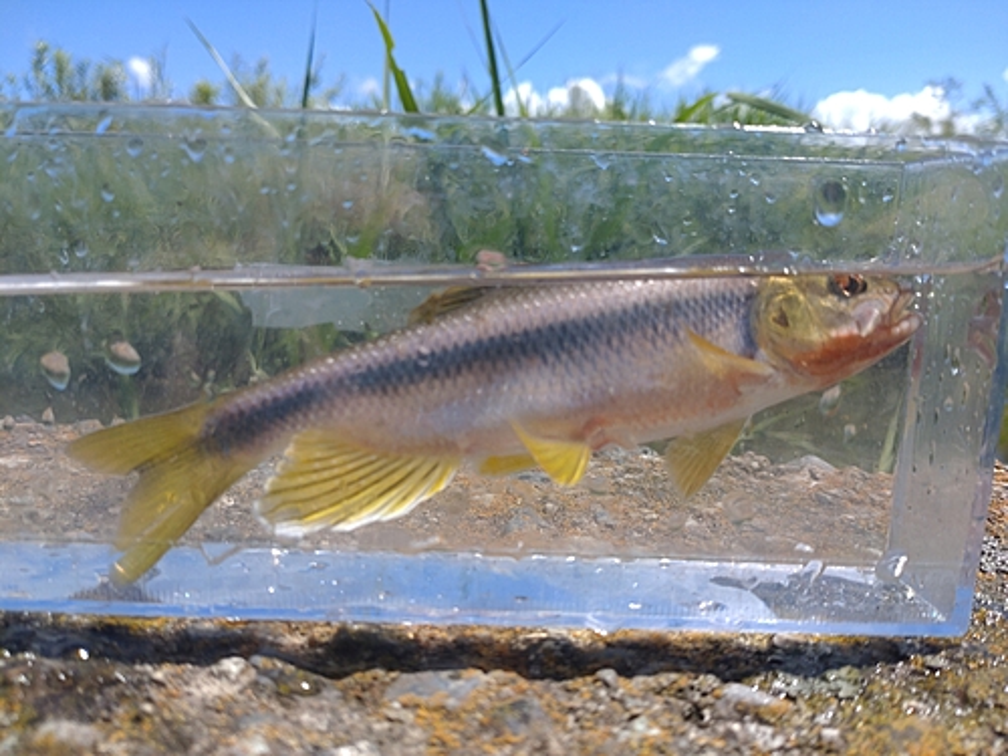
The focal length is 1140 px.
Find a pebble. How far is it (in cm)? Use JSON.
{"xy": [748, 704], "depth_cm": 17.2}
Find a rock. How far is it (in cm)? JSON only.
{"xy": [436, 686], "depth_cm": 17.3}
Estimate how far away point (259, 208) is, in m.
0.20
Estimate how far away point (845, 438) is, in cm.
20.5
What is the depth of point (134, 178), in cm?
20.3
